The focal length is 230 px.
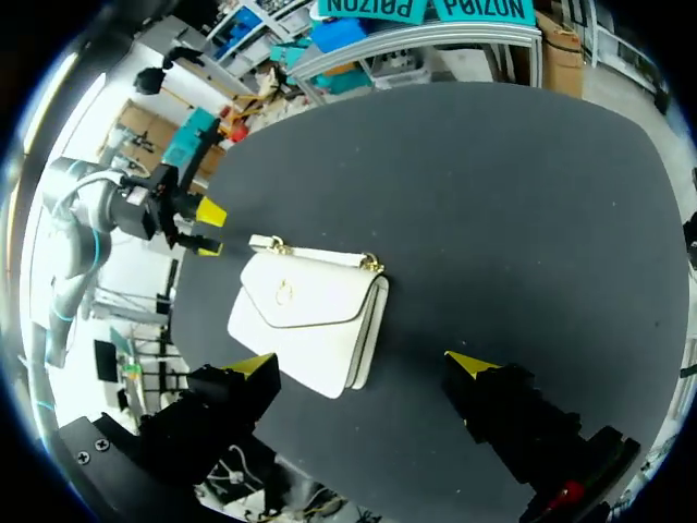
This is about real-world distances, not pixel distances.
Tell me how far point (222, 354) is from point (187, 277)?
0.315m

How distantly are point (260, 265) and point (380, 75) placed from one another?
3.913 feet

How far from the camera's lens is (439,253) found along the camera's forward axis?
0.807ft

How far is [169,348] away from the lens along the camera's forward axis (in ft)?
6.856

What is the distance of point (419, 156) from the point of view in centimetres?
28.6

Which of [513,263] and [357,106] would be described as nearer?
[513,263]

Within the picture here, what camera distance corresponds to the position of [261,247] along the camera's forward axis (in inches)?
13.21

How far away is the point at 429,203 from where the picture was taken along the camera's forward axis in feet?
0.868

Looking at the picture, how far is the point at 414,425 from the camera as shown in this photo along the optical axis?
209 mm

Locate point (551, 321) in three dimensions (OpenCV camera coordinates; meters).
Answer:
(0.195, 0.052, 0.172)

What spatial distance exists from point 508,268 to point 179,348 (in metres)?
0.793

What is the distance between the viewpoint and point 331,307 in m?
0.224

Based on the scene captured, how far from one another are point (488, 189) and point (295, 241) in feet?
0.932

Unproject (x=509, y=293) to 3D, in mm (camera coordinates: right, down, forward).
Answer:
(153, 24, 201)

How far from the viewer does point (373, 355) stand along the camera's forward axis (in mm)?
252

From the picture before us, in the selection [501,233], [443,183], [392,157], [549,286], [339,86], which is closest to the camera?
[549,286]

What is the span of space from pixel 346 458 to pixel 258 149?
67.9 cm

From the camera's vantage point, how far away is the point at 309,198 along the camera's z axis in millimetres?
358

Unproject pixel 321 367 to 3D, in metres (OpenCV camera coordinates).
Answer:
(-0.040, 0.099, 0.218)

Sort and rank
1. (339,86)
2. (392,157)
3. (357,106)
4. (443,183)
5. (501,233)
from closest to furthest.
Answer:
(501,233)
(443,183)
(392,157)
(357,106)
(339,86)

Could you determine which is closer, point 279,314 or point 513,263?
point 513,263

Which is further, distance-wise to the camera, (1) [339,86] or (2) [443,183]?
(1) [339,86]

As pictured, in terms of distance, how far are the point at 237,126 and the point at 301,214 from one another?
10.813ft
